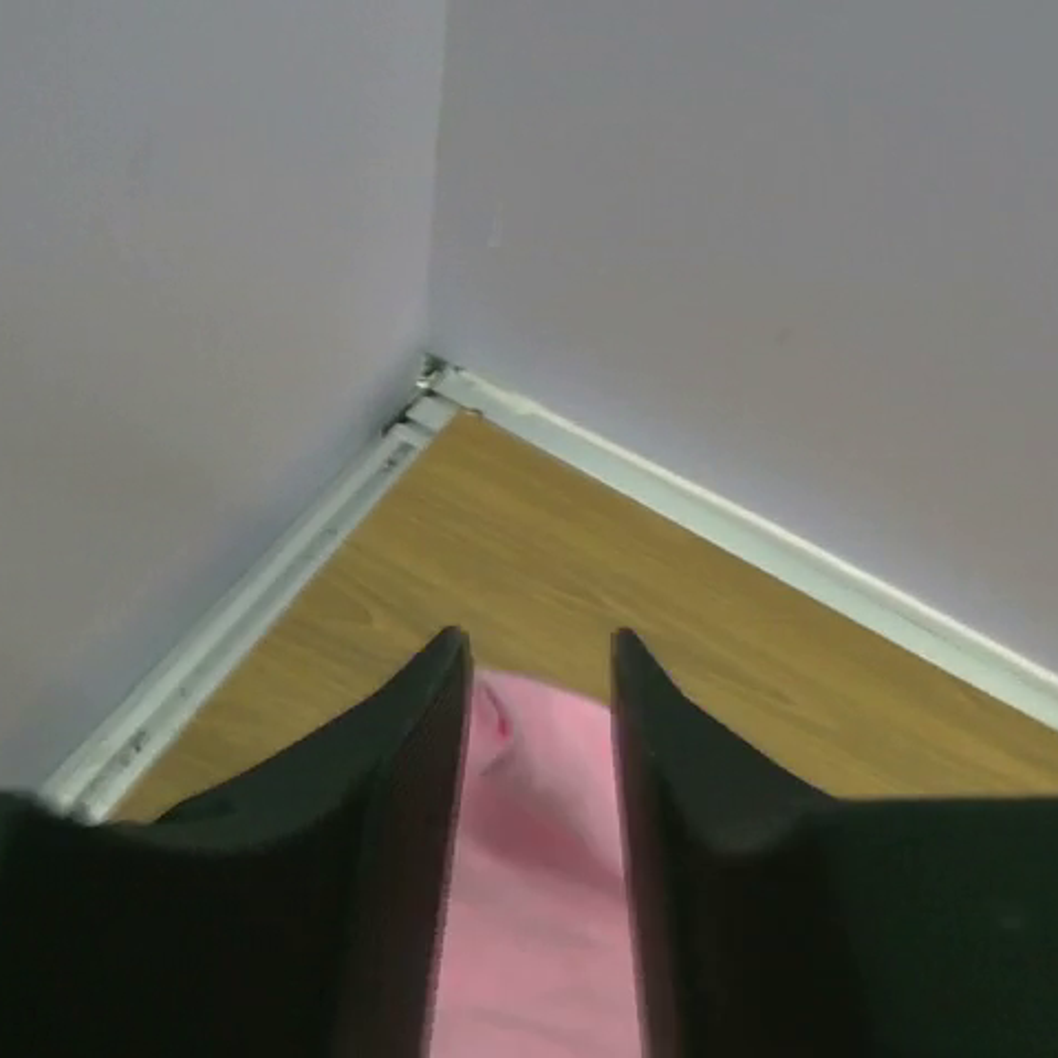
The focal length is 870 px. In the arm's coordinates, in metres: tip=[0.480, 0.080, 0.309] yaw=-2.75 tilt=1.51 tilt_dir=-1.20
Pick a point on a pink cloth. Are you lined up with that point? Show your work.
Pink cloth: pixel (569, 915)
Spot straight below the gripper: (431, 961)
Gap right in the image ≈ 0.058 m
Gap up in the image ≈ 0.018 m
Image right, in the arm's axes = (cos(yaw), sin(yaw)) = (cos(-2.75), sin(-2.75)) = (-0.924, -0.382)
Image up, in the arm's axes = (-sin(yaw), cos(yaw)) = (0.382, -0.924)
Move = gap right × image right + gap up × image up = 0.058 × (-0.924, -0.382) + 0.018 × (0.382, -0.924) = (-0.047, -0.039) m
Target = tip + move = (0.480, 0.080) + (-0.047, -0.039) = (0.433, 0.041) m
Distance to move = √((-0.047)² + (-0.039)²) = 0.061 m
Lined up (within 0.02 m)? 0.061 ≥ 0.02, so no
